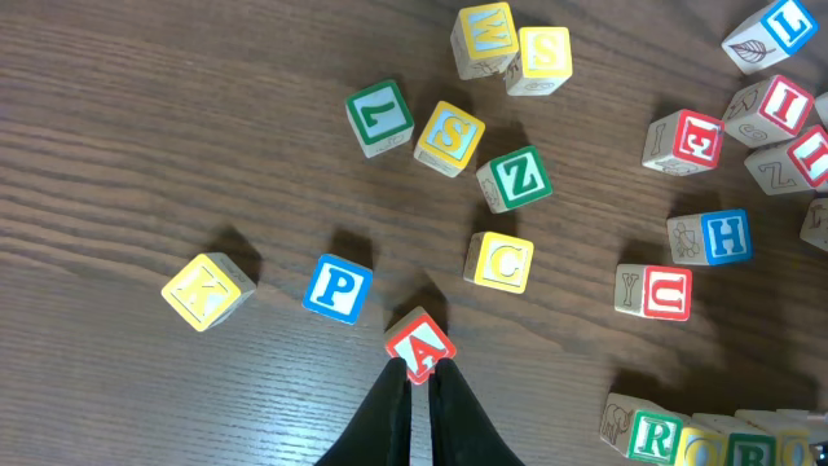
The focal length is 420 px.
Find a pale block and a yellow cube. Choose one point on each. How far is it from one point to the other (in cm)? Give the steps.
Pale block: at (538, 71), depth ≈ 24.1 cm
Yellow cube: at (498, 260), depth ≈ 23.4 cm
Gap across the image ≈ 11.1 cm
Depth gap = 24.1 − 23.4 = 0.7 cm
Straight-line distance = √(gap across the image² + depth gap²) = √(11.1² + 0.7²) = 11.1 cm
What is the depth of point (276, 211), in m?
0.253
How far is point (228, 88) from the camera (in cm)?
25.3
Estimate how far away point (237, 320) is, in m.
0.248
